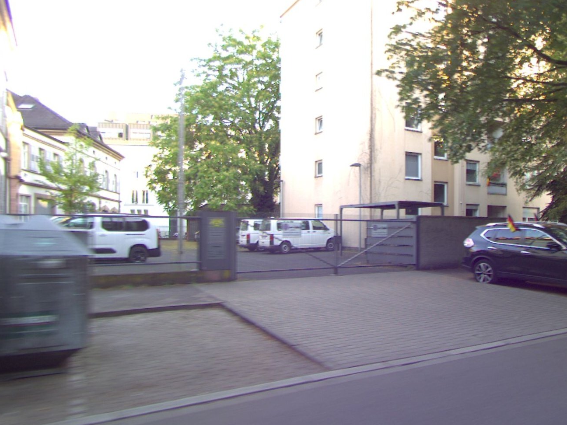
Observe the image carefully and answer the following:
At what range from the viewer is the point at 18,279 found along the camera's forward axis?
4.47 metres

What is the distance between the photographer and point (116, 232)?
15787mm

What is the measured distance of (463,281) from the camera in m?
11.0

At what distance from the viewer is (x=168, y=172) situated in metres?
35.4

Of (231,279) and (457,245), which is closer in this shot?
(231,279)

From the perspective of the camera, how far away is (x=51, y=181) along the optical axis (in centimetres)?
3630

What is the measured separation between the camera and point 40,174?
34.5 metres

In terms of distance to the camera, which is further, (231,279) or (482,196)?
(482,196)

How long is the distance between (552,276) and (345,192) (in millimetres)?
15997

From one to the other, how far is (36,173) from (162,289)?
29.5 metres

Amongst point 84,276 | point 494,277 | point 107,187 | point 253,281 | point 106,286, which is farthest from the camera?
point 107,187

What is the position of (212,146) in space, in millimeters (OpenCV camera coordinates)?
(-5224, -4719, 32659)

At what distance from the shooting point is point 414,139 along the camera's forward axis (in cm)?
2527

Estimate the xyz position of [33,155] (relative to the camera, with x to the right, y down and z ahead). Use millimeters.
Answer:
(-18439, -4037, 33287)

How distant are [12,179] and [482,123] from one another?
27.8 meters

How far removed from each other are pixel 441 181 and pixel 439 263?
14.3 meters

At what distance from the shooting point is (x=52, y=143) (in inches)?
1433

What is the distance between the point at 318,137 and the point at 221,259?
1865 cm

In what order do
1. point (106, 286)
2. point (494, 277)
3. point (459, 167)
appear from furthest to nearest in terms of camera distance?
point (459, 167)
point (494, 277)
point (106, 286)

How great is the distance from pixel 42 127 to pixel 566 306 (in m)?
40.4

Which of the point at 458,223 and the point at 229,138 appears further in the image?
the point at 229,138

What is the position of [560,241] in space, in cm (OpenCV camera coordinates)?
(657, 66, 982)

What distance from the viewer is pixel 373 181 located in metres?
23.9
